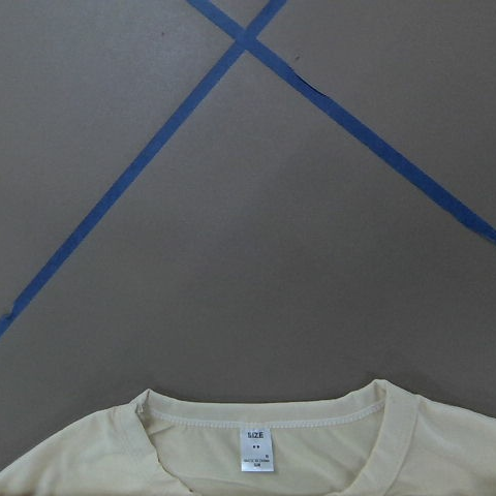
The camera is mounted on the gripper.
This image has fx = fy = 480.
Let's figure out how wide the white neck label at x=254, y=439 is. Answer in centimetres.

2.0 cm.

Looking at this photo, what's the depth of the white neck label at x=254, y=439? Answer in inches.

12.3 in.

